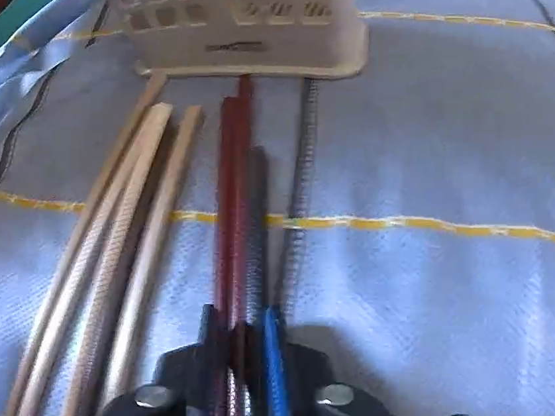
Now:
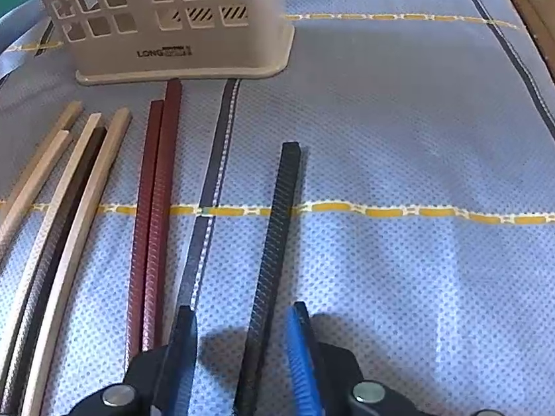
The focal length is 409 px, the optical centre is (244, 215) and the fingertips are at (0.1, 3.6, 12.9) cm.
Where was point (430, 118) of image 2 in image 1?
[510, 131]
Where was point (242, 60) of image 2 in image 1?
[320, 60]
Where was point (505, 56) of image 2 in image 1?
out of view
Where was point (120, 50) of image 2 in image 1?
[187, 42]
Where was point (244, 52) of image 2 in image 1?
[323, 52]
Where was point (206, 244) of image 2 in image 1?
[296, 258]
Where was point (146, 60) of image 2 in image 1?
[215, 54]
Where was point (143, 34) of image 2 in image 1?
[214, 27]
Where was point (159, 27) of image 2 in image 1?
[234, 21]
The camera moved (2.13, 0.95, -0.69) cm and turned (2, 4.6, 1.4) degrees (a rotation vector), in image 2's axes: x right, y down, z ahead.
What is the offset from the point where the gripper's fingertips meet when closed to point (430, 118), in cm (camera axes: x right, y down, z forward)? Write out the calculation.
Same point in image 1: (510, 131)
Lens distortion: too large to triangulate
Depth ≈ 17.0 cm
Right of the camera ≈ 8.6 cm
Down from the camera ≈ -4.5 cm
From the fingertips = (right, down, depth) - fingertips = (8.6, -4.5, 17.0) - (0.1, 3.6, 12.9) = (8.5, -8.1, 4.1) cm
Between the fingers? no
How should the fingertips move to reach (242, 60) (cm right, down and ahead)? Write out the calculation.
Same point in image 1: (320, 60)
Lens distortion: too large to triangulate
Depth ≈ 20.3 cm
Right of the camera ≈ -0.1 cm
Down from the camera ≈ -8.1 cm
From the fingertips = (right, down, depth) - fingertips = (-0.1, -8.1, 20.3) - (0.1, 3.6, 12.9) = (-0.2, -11.7, 7.4) cm
Between the fingers? no
